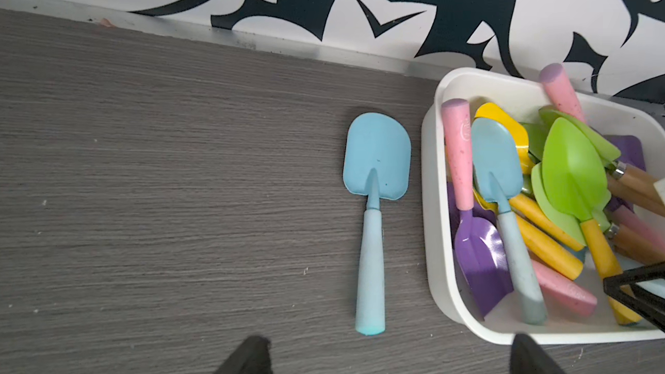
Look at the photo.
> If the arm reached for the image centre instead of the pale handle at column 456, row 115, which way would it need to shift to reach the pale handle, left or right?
Right.
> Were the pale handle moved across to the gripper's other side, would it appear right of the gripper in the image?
No.
